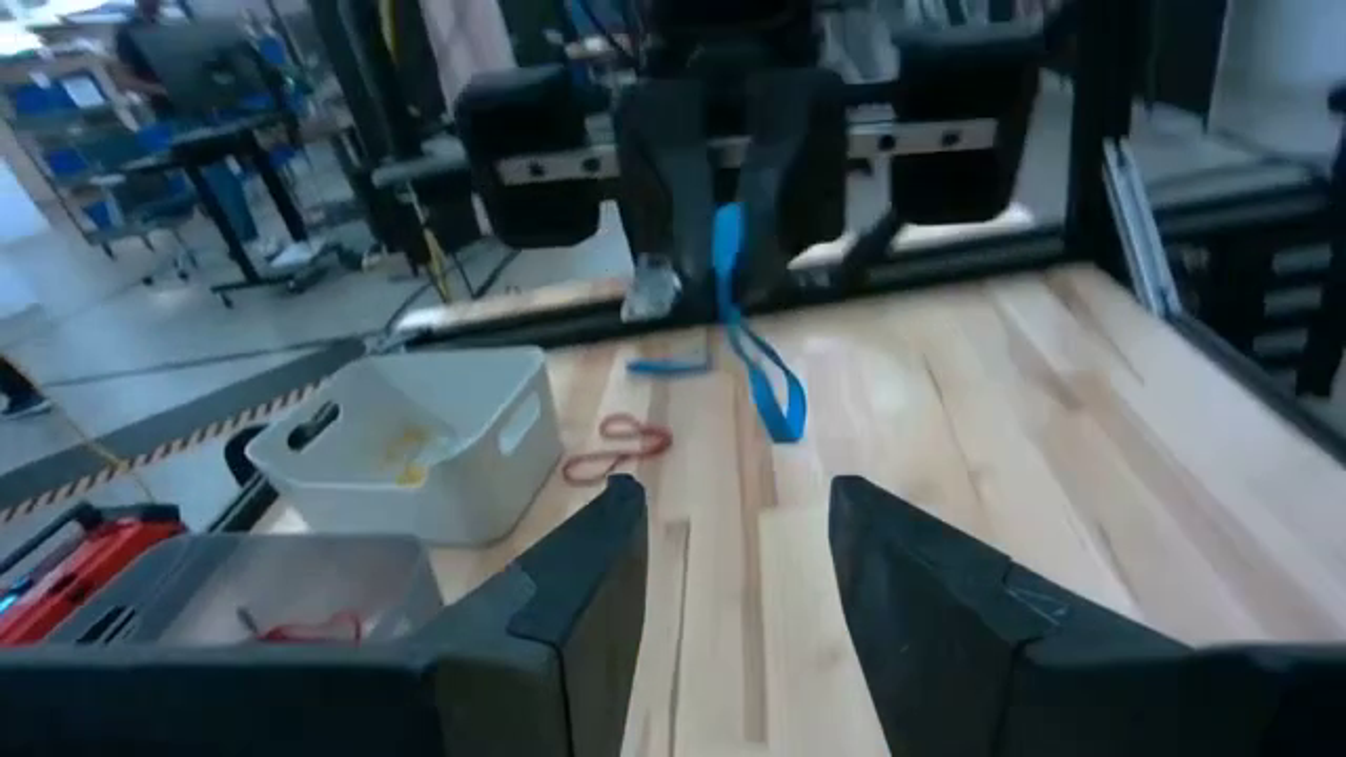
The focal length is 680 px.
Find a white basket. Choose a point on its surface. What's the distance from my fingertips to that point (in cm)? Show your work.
Where the fingertips would meet: at (742, 504), depth ≈ 11.0 cm
White basket: at (465, 400), depth ≈ 56.5 cm
Forward = object depth - fingertip depth = 56.5 - 11.0 = 45.5 cm
Right of the fingertips ≈ -18.7 cm
Down from the fingertips ≈ -0.6 cm
Straight-line distance = sqrt(forward^2 + right^2 + down^2) = sqrt(45.5^2 + (-18.7)^2 + (-0.6)^2) = 49.2 cm
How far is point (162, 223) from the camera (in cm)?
482.2
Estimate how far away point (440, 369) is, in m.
0.557
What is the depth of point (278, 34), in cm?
437.5
